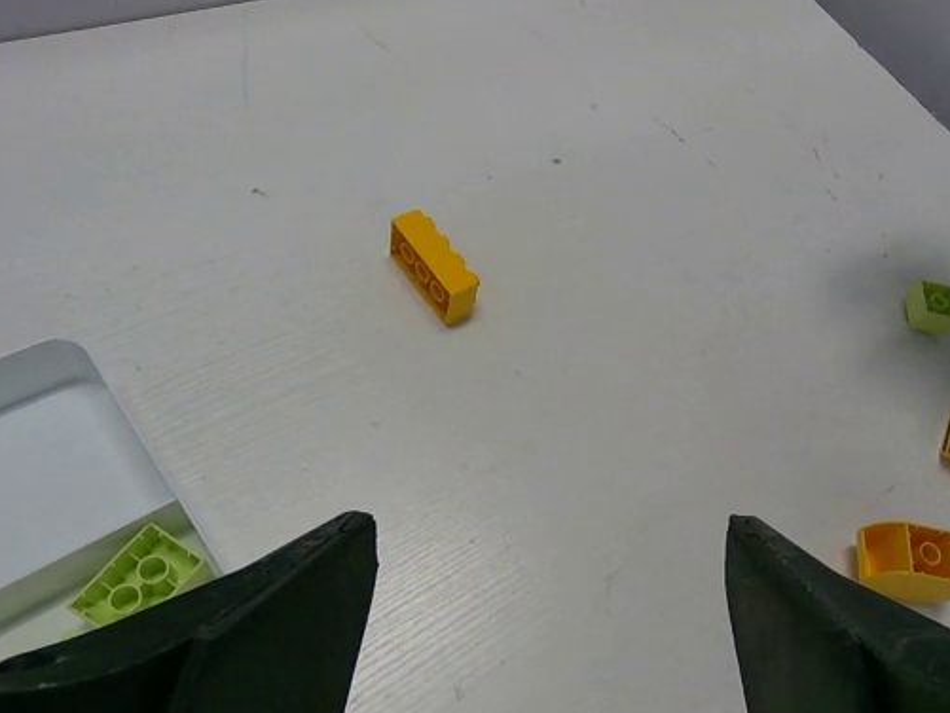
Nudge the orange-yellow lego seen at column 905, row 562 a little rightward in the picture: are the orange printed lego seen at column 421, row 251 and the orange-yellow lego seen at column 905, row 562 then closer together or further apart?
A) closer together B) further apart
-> B
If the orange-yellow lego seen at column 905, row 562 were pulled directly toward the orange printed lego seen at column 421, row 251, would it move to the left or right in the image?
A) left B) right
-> A
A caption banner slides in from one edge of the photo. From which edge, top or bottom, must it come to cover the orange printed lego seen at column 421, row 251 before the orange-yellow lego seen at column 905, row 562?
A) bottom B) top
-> B
